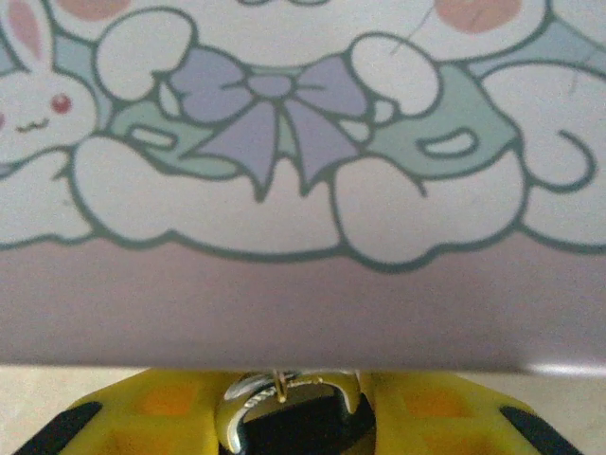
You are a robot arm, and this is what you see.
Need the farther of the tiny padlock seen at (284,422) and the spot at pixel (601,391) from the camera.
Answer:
The spot at pixel (601,391).
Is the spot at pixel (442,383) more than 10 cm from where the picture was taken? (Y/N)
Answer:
N
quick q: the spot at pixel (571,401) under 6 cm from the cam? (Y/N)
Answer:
N
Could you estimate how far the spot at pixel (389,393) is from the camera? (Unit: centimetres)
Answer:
That's 6.8 cm.
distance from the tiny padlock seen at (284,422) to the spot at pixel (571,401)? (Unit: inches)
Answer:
Looks like 3.2 in.
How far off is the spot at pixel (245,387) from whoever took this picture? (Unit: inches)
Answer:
Looks like 2.8 in.
